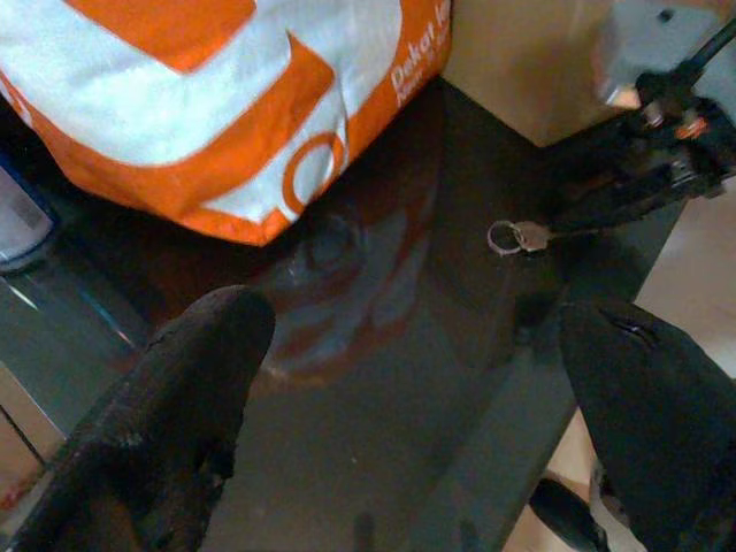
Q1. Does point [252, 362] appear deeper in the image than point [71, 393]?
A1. no

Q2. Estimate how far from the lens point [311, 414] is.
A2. I'd say 26.2 cm.

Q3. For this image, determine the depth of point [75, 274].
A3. I'd say 33.4 cm.

